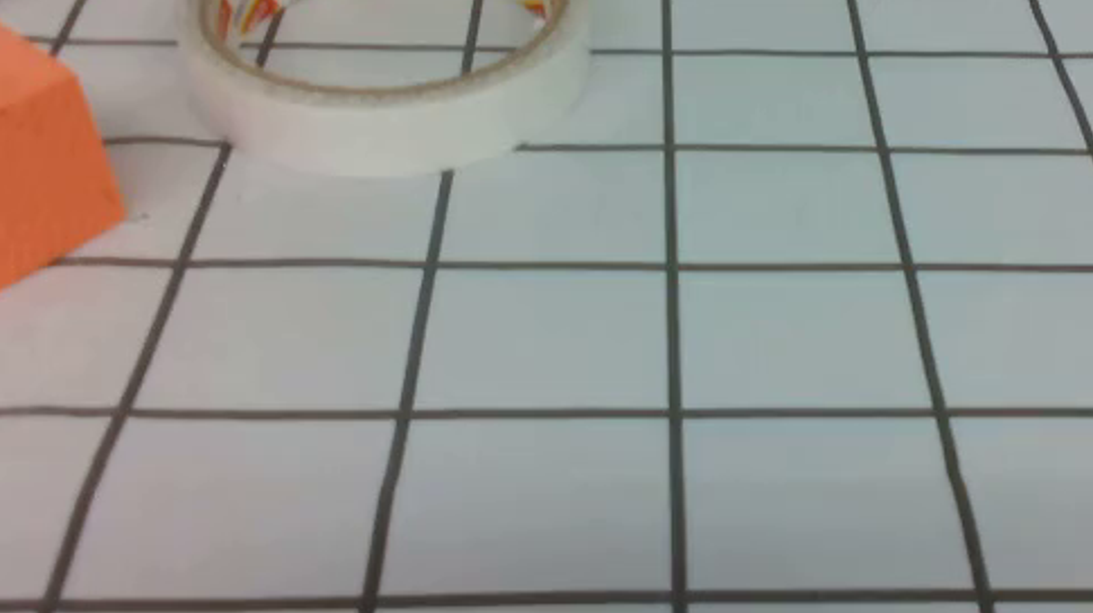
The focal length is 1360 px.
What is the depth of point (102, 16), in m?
0.345
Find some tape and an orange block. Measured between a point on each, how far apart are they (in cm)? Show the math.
Tape: at (447, 122), depth ≈ 29.6 cm
Orange block: at (55, 190), depth ≈ 26.6 cm
Difference in the image plane ≈ 7.2 cm
Depth difference = 29.6 - 26.6 = 3.0 cm
Total distance = √(difference in the image plane² + depth difference²) = √(7.2² + 3.0²) = 7.8 cm
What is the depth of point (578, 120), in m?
0.319
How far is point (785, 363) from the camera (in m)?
0.263
